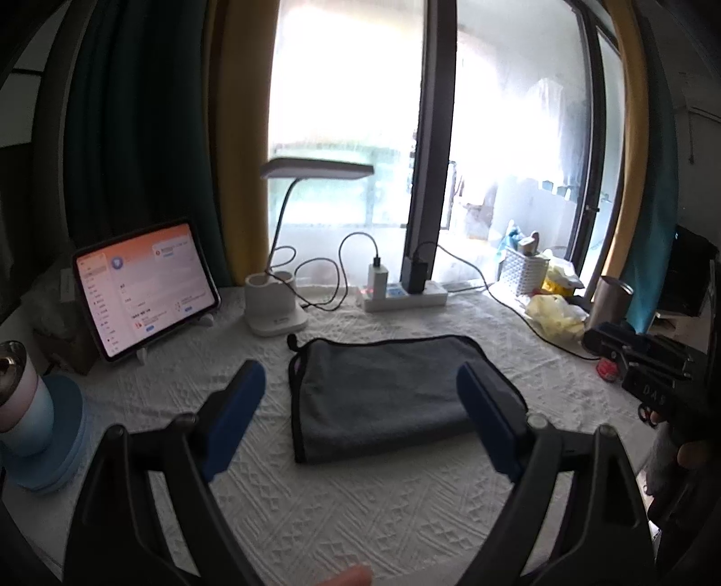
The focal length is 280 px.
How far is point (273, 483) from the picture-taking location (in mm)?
215

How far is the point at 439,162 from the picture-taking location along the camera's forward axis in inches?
24.81

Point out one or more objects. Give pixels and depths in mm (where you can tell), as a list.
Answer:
- folded grey microfibre towel (383, 396): 333 mm
- bright window glass (346, 112)
- metal cap (9, 371)

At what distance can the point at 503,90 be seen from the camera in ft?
1.91

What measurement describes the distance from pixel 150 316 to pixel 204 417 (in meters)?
0.40

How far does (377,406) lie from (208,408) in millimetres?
269

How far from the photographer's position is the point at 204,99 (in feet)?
1.07

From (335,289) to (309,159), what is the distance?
35.6 centimetres

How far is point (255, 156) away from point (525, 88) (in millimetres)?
861

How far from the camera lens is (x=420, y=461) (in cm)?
25.1

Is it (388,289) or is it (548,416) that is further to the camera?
(388,289)

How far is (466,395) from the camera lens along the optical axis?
0.325 feet

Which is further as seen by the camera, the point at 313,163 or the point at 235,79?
the point at 235,79

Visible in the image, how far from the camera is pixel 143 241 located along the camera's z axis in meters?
0.35

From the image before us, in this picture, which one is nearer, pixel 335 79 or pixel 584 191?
pixel 335 79

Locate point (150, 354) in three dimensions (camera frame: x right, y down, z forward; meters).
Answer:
(-0.331, 0.099, 0.340)

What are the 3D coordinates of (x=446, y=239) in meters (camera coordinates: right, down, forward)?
(0.260, -0.157, 0.776)

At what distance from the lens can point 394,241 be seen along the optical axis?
756mm
